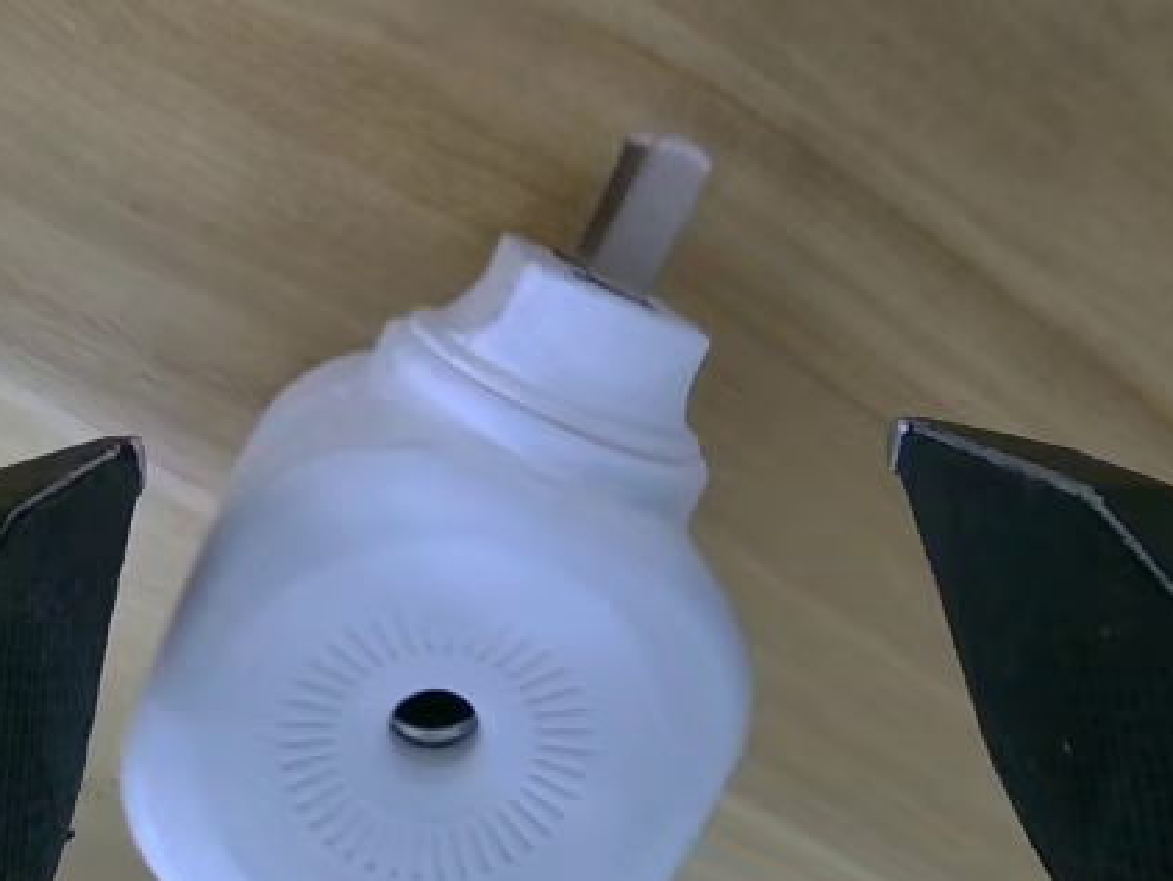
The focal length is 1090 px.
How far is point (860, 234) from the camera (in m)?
0.129
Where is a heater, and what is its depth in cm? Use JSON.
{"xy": [448, 732], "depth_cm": 9.4}
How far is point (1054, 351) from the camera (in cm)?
13.4
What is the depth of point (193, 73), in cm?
12.4
